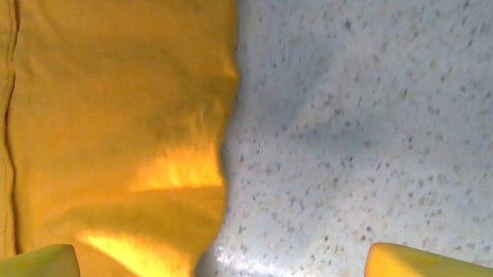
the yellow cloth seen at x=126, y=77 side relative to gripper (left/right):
Left
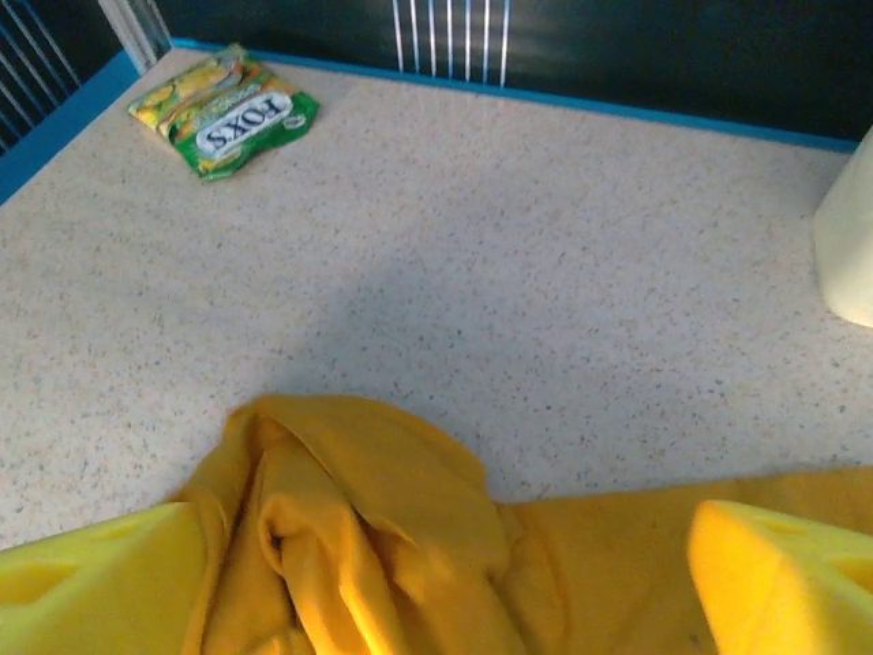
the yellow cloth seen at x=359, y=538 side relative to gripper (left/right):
Left
